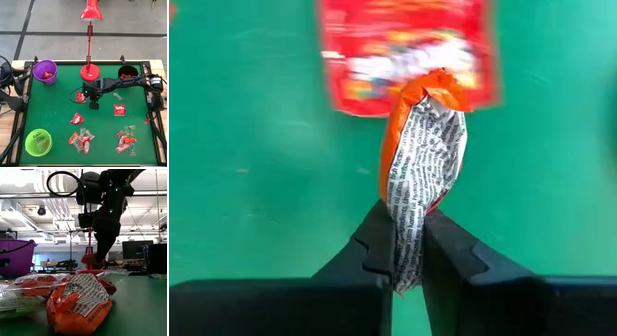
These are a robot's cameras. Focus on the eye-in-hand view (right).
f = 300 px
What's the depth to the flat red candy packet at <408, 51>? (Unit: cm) 14.6 centimetres
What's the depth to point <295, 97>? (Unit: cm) 15.2 centimetres
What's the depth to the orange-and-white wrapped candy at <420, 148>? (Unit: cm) 8.6 centimetres
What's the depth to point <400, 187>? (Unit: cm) 8.5 centimetres
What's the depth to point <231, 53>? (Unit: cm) 14.7 centimetres
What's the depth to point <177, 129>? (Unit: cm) 14.8 centimetres
